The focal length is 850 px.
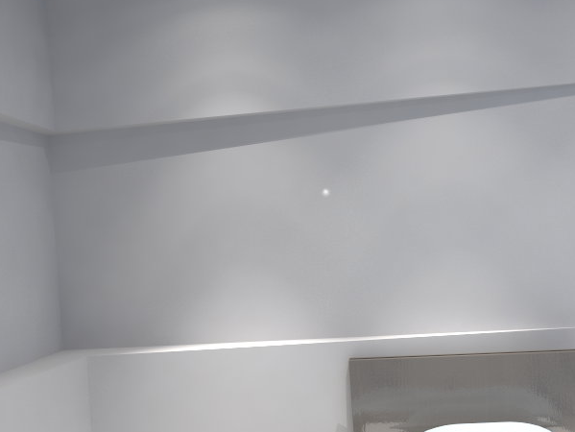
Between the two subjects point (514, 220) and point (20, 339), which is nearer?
point (20, 339)

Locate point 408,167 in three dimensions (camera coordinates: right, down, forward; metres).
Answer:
(0.56, -0.23, 4.08)

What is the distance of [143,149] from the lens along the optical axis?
166 inches

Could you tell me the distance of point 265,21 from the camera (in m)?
4.08

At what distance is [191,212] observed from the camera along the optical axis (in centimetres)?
418

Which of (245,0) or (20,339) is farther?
(245,0)

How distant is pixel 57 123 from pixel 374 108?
1551 mm

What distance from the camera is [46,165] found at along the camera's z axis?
4.22m

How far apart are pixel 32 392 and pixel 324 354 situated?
1.34 m

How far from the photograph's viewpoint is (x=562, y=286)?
399 centimetres

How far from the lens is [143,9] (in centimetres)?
413

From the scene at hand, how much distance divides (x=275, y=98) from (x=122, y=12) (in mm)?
872

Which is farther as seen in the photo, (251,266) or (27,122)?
(251,266)

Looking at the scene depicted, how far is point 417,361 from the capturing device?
384 centimetres

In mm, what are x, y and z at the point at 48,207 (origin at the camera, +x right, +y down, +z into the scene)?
(-1201, -42, 4198)

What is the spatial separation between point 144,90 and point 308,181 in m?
0.91

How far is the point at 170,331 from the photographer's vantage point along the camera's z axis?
4.19m

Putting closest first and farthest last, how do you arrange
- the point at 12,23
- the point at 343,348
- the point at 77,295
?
the point at 12,23
the point at 343,348
the point at 77,295

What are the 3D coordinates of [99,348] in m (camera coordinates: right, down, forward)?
(-0.95, 0.67, 4.22)

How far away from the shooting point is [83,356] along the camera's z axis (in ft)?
12.9

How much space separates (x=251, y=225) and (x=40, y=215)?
104cm

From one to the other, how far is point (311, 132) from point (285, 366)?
3.66 ft

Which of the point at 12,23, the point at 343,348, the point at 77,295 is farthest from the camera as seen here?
the point at 77,295
